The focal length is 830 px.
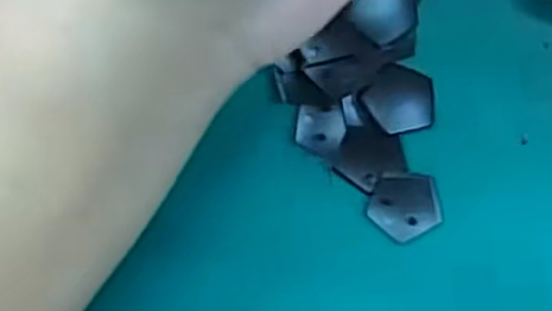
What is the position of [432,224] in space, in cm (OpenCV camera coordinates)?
(4.2, 1.9, 22.7)

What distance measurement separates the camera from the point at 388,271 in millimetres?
229

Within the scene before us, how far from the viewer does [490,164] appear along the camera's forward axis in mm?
225

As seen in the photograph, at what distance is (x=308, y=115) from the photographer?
8.91 inches

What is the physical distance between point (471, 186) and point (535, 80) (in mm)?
33

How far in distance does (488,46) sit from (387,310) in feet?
0.251

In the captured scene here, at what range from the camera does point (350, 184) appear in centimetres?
22.8

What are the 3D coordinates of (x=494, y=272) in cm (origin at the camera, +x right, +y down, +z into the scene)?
(5.9, 3.1, 22.7)

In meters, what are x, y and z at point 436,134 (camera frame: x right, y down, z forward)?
(0.043, -0.006, 0.225)

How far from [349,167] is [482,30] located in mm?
51

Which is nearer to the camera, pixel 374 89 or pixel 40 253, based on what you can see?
pixel 40 253

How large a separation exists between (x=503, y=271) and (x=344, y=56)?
7.2cm

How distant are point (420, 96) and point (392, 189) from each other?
0.026 m

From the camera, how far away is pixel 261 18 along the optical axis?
0.153 meters

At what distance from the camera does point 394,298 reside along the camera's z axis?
230mm

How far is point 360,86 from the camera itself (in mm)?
223

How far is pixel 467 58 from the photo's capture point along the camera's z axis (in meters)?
0.223

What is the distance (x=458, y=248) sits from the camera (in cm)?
22.8

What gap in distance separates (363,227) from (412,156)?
0.077ft

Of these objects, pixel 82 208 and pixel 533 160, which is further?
pixel 533 160

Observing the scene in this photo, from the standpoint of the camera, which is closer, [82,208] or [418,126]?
[82,208]
